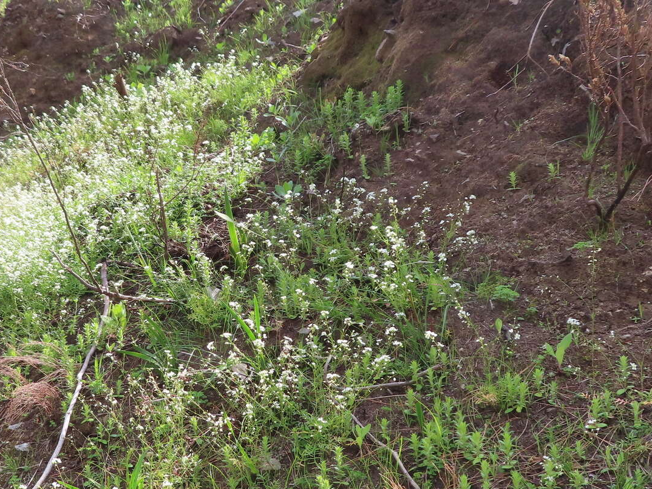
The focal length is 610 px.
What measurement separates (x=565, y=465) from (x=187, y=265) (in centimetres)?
264

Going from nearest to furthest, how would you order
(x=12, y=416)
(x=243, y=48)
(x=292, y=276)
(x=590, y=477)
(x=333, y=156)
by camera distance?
(x=590, y=477), (x=12, y=416), (x=292, y=276), (x=333, y=156), (x=243, y=48)

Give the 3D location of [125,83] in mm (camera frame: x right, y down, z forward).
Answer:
(-2437, -1944, 7312)

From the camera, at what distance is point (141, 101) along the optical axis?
6638 mm

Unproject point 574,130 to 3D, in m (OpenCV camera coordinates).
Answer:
(1.52, -0.69, 4.24)

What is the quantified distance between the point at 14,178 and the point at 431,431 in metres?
5.51

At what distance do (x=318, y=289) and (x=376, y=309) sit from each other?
36 centimetres

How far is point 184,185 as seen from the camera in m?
4.73

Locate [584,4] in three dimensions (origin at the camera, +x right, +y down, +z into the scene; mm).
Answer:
(1281, -1209, 3516)

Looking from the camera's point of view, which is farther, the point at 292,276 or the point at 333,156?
the point at 333,156

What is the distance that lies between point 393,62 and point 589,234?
2.43 metres

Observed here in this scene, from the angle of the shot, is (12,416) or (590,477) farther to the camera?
(12,416)

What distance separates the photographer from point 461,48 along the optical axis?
203 inches

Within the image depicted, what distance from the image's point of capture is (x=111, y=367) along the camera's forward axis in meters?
3.45

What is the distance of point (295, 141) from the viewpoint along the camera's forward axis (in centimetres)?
522

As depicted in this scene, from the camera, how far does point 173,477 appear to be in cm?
270

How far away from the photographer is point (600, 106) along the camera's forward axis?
3.85m

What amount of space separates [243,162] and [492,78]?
1930mm

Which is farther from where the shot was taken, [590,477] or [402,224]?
[402,224]

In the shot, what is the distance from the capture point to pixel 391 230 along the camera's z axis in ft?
12.5

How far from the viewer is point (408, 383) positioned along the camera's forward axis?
10.1ft

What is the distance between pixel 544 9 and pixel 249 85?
2845 millimetres

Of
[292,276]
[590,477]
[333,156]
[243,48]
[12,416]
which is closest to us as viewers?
[590,477]
